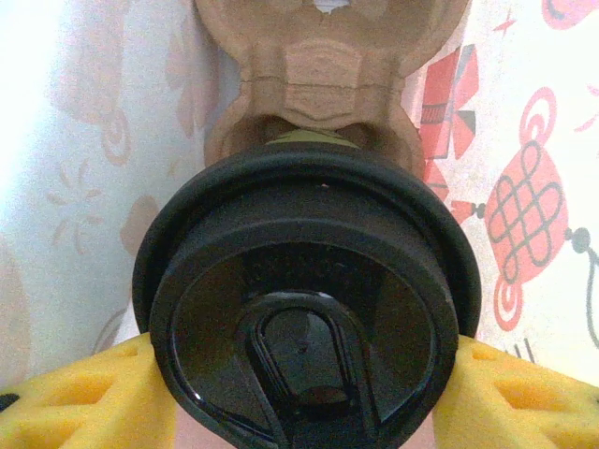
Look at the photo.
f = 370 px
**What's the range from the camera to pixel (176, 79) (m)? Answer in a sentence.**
Seen from the camera, pixel (176, 79) lies at a depth of 0.134 m.

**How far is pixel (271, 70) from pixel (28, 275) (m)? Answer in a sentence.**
Pixel (271, 70) and pixel (28, 275) sit about 0.122 m from each other.

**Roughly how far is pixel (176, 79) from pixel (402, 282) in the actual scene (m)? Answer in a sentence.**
The Euclidean distance from pixel (176, 79) to pixel (402, 282) measures 0.111 m.

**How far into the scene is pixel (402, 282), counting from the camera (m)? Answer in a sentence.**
Pixel (402, 282) has a depth from the camera of 0.074 m.

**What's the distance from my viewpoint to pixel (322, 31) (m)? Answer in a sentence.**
Along the camera's viewing axis, pixel (322, 31) is 0.151 m out.

